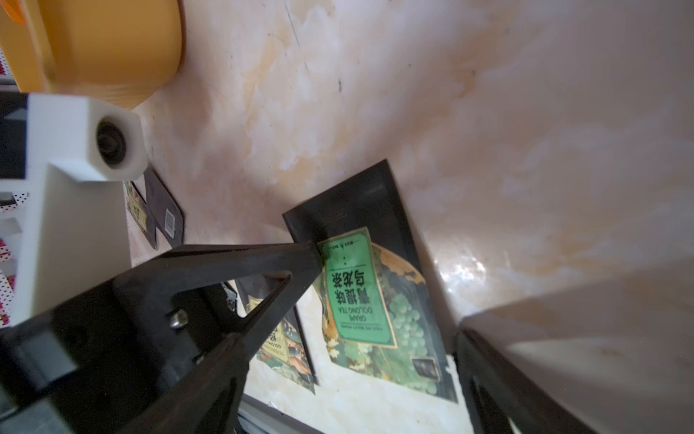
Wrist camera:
> How should I move, left or right, to get my gripper in line with the yellow storage box at x=112, y=45?
left
> gripper cam: up or down to line up with the yellow storage box at x=112, y=45?
up
> does the green label at x=360, y=293 fall within 7 cm of gripper tips
Return a boolean.
true
> What is the projected distance from the fingertips to the yellow storage box at x=112, y=45 along the approach direction?
8.7 cm
